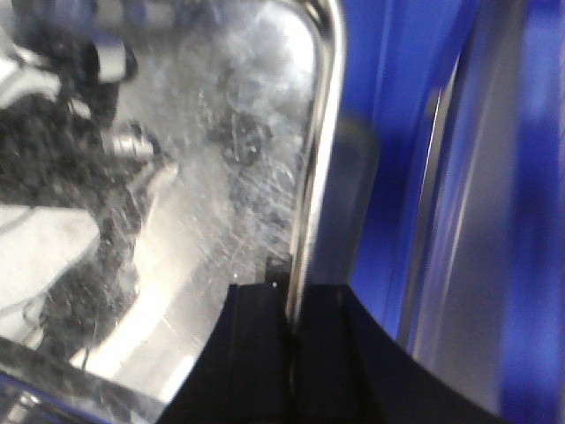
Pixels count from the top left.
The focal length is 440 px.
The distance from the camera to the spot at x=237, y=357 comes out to 8.3 centimetres.
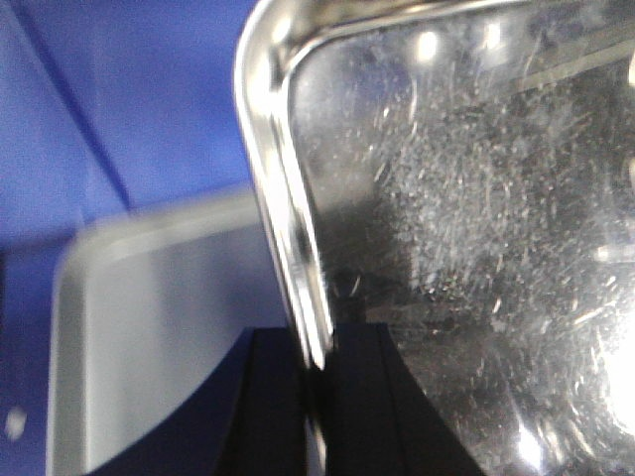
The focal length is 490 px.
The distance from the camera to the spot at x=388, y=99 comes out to 13.9 centimetres.
